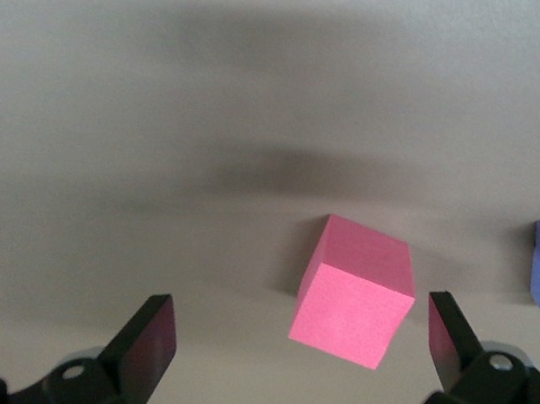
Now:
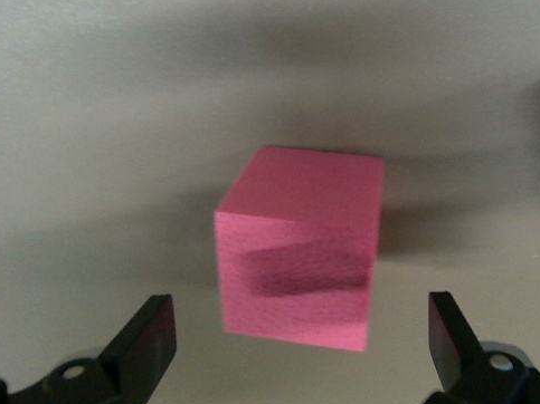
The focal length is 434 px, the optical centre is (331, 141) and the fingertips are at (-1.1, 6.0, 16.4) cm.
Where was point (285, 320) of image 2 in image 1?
[333, 339]
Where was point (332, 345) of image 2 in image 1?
[357, 361]
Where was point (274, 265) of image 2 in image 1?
[341, 304]
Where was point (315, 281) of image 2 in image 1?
[363, 319]
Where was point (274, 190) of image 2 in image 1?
[348, 254]
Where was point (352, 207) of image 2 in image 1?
[397, 278]
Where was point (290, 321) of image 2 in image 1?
[336, 340]
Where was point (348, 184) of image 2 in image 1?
[391, 260]
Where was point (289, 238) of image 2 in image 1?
[358, 289]
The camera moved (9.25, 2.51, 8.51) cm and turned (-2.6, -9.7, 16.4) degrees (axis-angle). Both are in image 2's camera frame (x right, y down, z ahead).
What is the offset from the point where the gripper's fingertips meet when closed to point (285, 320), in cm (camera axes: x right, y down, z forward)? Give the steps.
Match in image 1: (333, 339)
Lens distortion: small
Corrected for the turn = (333, 339) rotated by (2.6, 9.7, -16.4) degrees = (459, 302)
Shift in x = 459 − 285 = 174 px
Pixels from centre = 459 − 331 = 128 px
Depth = (focal length × move right − pixels from centre × move ahead) ÷ shift = (434 × 9.25 − 128 × 8.51) ÷ 174 = (4014.5 − 1089.28) ÷ 174 = 2925.22 ÷ 174 = 16.8 cm
Right of the camera = (x − centre x) × depth ÷ focal length = (285 − 331) × 16.8 ÷ 434 = -1.8 cm
Down from the camera = (y − centre y) × depth ÷ focal length = (320 − 141) × 16.8 ÷ 434 = 6.9 cm
Offset = (right, down, depth) − fingertips = (-1.8, 6.9, 16.8) − (-1.1, 6.0, 16.4) = (-0.7, 0.9, 0.4) cm
Would the fingertips close on that exact spot? maybe
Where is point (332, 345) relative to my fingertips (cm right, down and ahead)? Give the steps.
Match in image 1: (357, 361)
Lens distortion: small
Corrected for the turn = (357, 361) rotated by (2.6, 9.7, -16.4) degrees = (490, 318)
Shift in x = 490 − 332 = 158 px
Pixels from centre = 490 − 331 = 159 px
Depth = (focal length × move right − pixels from centre × move ahead) ÷ shift = (434 × 9.25 − 159 × 8.51) ÷ 158 = (4014.5 − 1353.09) ÷ 158 = 2661.41 ÷ 158 = 16.8 cm
Right of the camera = (x − centre x) × depth ÷ focal length = (332 − 331) × 16.8 ÷ 434 = 0.0 cm
Down from the camera = (y − centre y) × depth ÷ focal length = (345 − 141) × 16.8 ÷ 434 = 7.9 cm
Offset = (right, down, depth) − fingertips = (0.0, 7.9, 16.8) − (-1.1, 6.0, 16.4) = (1.1, 1.9, 0.4) cm
Would the fingertips close on that exact spot? no
